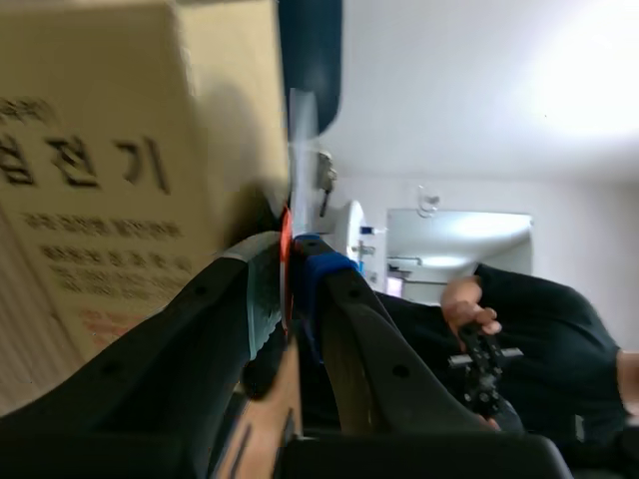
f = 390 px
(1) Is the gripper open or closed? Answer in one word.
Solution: Closed
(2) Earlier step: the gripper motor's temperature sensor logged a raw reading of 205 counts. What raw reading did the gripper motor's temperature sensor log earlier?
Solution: 205 counts
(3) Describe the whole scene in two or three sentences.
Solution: Dark gripper fingers reach into the view beside a cream box printed with Korean text. On the other side, a person in dark clothing holds a black device in a room with pale walls. A mirror-like panel and a bright light can also be seen.
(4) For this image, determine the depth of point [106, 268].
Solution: Approximately 170 mm
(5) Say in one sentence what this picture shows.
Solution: A wrist-mounted camera looks past dark gripper fingers at a cream box with Korean printing, with a person in dark clothing holding a device in the background.
